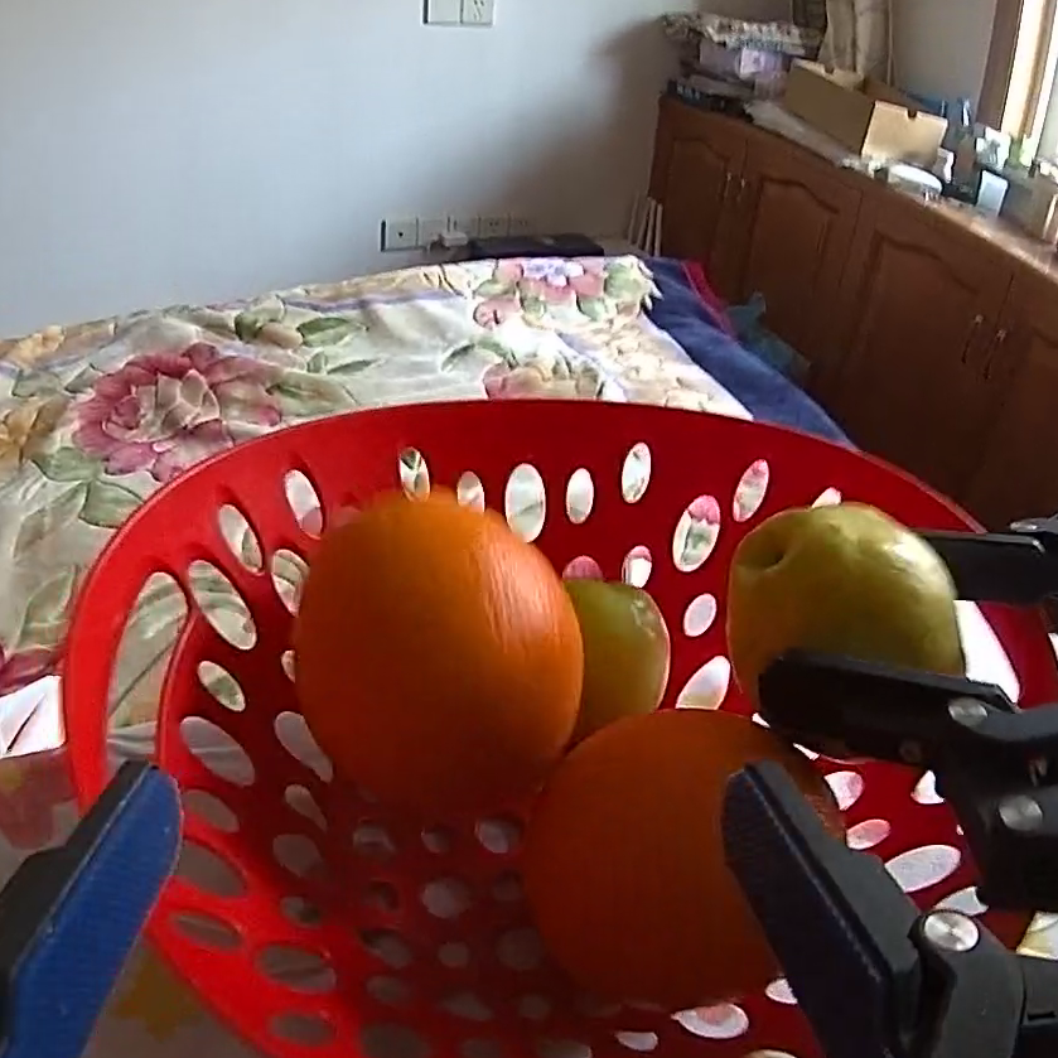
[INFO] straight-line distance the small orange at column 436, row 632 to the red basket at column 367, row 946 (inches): 3.2
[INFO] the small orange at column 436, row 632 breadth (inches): 2.9
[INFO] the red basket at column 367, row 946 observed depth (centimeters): 17.5
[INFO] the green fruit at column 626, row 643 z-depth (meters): 0.229
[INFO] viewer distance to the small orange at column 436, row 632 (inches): 7.2
